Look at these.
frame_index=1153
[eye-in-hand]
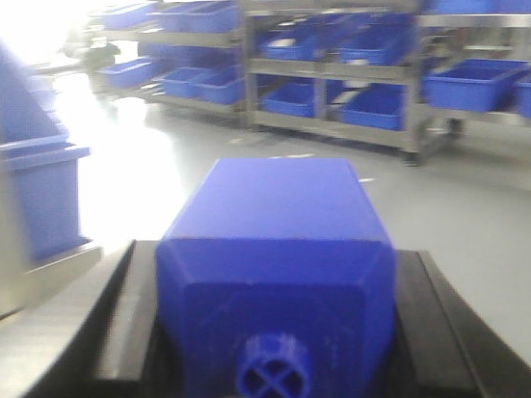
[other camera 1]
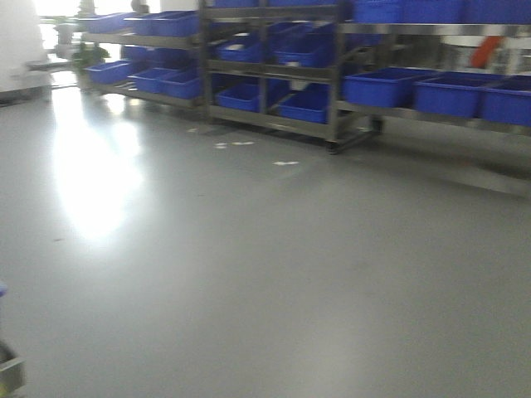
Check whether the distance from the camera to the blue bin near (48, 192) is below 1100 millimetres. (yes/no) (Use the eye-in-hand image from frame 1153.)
yes

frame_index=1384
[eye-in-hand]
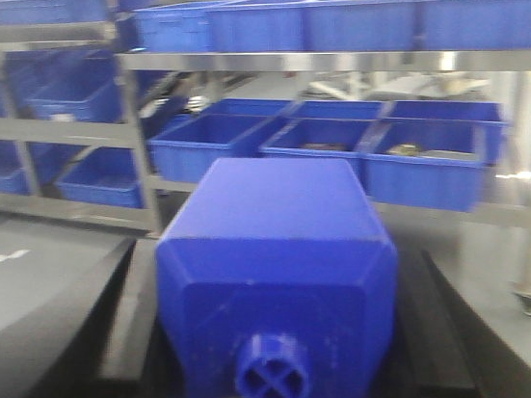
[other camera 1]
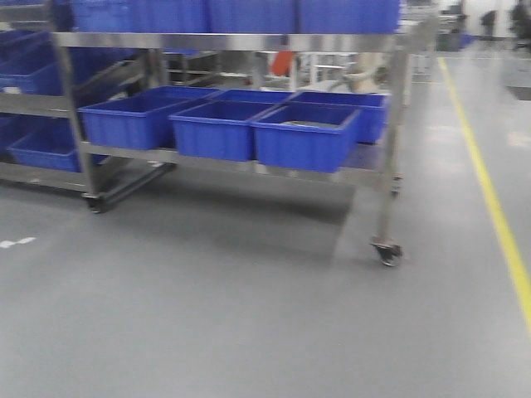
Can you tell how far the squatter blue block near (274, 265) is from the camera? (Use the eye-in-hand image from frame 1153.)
Depth: 85 millimetres.

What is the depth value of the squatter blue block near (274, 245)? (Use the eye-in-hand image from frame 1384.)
Roughly 85 millimetres.

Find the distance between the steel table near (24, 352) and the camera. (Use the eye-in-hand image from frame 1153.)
Its depth is about 75 millimetres.

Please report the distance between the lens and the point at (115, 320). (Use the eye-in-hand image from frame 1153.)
Approximately 89 millimetres.

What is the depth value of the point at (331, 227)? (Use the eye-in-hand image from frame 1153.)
About 93 millimetres.

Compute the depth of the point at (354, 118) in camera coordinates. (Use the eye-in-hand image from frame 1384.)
Somewhere near 2170 millimetres.

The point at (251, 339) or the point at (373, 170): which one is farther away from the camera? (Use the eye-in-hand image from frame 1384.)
Farther: the point at (373, 170)

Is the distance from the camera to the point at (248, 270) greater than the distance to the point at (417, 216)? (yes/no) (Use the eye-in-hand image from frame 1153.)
no

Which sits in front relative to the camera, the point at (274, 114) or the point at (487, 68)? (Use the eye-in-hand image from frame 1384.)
Going with the point at (487, 68).

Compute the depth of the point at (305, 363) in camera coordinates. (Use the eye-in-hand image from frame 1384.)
Its depth is about 81 millimetres.

